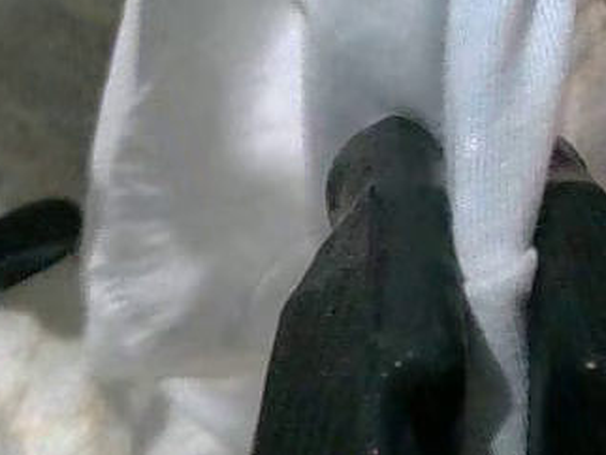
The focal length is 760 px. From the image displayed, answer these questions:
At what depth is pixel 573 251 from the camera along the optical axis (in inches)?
2.40

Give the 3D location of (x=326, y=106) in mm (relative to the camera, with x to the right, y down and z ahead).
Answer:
(3, -15, 95)

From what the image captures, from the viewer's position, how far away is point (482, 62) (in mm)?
66

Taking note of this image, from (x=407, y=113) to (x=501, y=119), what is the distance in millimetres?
18

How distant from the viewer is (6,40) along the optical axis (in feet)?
2.929

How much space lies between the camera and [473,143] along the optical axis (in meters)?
0.065

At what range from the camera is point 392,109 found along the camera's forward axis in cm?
8.4

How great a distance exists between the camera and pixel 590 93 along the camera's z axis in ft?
3.096

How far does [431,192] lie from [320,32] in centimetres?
3.1

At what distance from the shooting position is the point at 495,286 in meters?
0.062

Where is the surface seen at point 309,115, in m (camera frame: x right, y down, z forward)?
(0.001, -0.015, 0.099)

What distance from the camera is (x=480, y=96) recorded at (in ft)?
0.215

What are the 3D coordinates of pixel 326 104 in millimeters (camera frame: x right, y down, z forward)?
(3, -15, 95)

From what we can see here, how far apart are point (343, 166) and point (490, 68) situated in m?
0.021

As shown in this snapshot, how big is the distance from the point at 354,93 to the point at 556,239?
0.115ft

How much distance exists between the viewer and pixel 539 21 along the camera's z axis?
6.6cm
